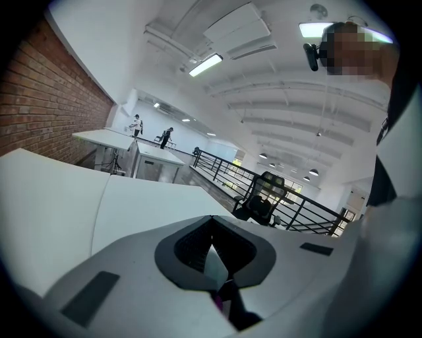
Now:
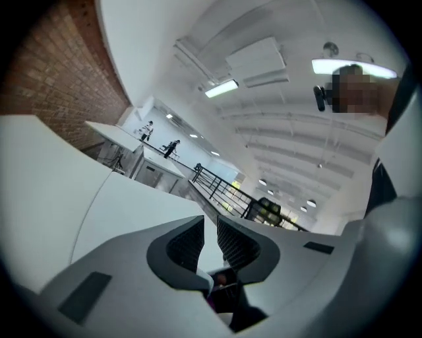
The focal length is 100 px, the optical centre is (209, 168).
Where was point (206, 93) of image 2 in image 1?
[190, 73]
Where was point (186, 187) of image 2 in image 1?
[189, 173]
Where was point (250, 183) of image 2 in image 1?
[251, 159]
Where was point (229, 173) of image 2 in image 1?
[229, 152]
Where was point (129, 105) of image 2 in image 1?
[113, 104]
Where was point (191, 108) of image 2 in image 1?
[178, 92]
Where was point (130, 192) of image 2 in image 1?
[133, 191]
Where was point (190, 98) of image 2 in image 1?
[175, 81]
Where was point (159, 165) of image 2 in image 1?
[157, 157]
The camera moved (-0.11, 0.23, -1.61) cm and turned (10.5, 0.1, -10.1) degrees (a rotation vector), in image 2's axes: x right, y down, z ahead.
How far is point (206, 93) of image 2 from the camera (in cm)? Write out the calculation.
Match in image 1: (190, 73)
Lens distortion: too large to triangulate
Depth ≈ 240.7 cm
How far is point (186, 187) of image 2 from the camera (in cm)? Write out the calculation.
Match in image 1: (189, 173)
Lens distortion: small
With the camera's turn undone = (189, 173) rotated by (-10.5, -0.1, 10.1) degrees = (186, 188)
Parallax in y = 188 − 187 = 1 px, too small to triangulate
Depth ≈ 357.3 cm
